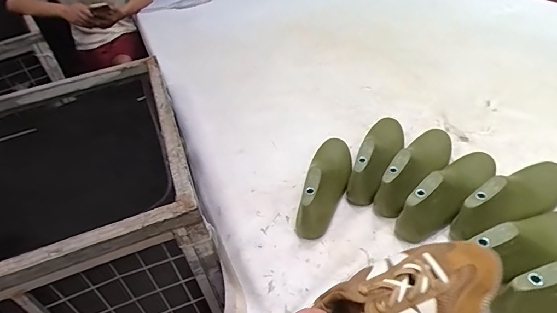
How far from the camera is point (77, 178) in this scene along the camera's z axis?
4.267 ft

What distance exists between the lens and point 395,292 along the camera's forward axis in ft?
1.249

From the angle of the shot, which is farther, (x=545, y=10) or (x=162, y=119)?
(x=545, y=10)

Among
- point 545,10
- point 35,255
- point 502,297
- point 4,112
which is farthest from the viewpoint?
point 545,10

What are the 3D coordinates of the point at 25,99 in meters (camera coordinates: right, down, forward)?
(-0.658, -0.149, 0.963)

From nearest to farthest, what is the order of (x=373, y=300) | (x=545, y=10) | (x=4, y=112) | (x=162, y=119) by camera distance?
(x=373, y=300) < (x=162, y=119) < (x=4, y=112) < (x=545, y=10)

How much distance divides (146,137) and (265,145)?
545 millimetres

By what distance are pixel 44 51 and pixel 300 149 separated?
102.7 cm

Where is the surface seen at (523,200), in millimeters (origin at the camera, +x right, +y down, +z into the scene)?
(387, 69, 583)

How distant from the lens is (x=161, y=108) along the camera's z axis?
819 mm

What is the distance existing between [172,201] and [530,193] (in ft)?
1.890

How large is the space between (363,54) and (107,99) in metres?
0.772

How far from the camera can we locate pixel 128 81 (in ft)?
3.325

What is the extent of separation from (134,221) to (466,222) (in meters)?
0.514

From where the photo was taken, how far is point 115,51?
5.468 feet

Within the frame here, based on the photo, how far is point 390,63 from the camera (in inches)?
42.48

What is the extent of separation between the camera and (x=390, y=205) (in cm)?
65.4

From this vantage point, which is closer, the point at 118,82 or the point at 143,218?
the point at 143,218

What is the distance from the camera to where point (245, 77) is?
1.045m

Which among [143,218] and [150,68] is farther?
[150,68]

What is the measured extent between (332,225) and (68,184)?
3.468 ft

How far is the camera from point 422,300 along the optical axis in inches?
14.92

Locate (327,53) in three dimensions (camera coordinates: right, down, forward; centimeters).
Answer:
(15.6, -32.8, 117.4)
